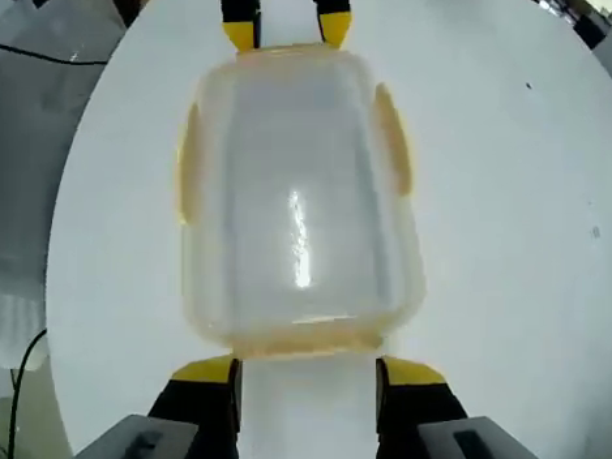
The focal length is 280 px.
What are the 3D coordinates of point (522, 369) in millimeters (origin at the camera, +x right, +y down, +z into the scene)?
(182, 115, 155)

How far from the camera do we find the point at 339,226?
193mm

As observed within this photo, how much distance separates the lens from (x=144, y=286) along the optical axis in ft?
0.607

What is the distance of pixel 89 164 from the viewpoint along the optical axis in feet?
0.729

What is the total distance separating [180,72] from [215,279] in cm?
23.7

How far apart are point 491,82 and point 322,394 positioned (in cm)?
36.4

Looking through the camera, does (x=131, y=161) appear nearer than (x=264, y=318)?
No

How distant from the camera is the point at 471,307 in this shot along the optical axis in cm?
17.4

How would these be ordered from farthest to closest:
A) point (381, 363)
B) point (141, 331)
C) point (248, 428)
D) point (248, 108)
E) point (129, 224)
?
point (248, 108)
point (129, 224)
point (141, 331)
point (248, 428)
point (381, 363)

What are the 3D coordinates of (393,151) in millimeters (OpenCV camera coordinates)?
(70, -63, 210)

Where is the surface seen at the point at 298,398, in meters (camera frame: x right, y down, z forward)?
(-0.005, 0.113, 0.161)

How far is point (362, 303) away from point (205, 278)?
110 mm

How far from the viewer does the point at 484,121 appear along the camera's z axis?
22.2cm

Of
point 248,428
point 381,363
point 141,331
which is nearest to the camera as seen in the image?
point 381,363

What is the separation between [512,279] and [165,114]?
35.0cm

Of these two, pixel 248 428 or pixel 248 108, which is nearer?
pixel 248 428

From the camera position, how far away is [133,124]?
233 mm

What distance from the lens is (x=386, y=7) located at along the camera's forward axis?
0.287 m

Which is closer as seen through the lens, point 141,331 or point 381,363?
point 381,363

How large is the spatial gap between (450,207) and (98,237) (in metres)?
0.301

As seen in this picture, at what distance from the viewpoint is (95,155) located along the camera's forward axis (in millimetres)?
225

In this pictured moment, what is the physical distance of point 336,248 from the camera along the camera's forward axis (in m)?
0.189

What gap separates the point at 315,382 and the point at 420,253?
11.6 centimetres
